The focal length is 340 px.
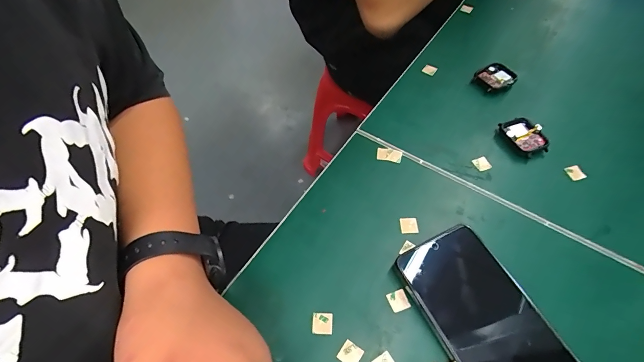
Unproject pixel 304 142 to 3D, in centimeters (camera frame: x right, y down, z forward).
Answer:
(-7.7, -16.6, 150.1)

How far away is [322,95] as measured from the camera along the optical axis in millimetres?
942

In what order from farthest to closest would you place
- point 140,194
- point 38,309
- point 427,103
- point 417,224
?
1. point 427,103
2. point 417,224
3. point 140,194
4. point 38,309

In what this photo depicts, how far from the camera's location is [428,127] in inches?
15.54

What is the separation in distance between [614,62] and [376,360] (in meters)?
0.651

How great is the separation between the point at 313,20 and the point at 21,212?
0.625 metres

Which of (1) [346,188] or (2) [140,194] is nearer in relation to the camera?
(2) [140,194]

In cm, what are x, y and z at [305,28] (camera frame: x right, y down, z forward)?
(-3.6, -32.6, 73.5)

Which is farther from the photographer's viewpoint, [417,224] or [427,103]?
[427,103]

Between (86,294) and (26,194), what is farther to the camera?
(86,294)

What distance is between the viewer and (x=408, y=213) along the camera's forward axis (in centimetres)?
32.3

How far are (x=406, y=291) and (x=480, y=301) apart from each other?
55mm

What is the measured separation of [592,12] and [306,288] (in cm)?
63.2

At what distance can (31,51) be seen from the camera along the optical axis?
175mm

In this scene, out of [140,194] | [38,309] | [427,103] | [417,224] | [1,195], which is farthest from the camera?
[427,103]

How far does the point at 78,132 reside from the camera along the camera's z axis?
19.6 centimetres

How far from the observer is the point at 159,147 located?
312 millimetres

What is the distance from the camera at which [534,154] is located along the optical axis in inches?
13.99

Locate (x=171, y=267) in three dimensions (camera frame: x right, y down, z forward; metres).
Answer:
(-0.101, 0.058, 0.231)

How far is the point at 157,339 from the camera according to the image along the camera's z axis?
0.188 meters

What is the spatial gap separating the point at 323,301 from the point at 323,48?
1.976ft

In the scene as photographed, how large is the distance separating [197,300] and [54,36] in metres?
0.172

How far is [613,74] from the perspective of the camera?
1.878ft
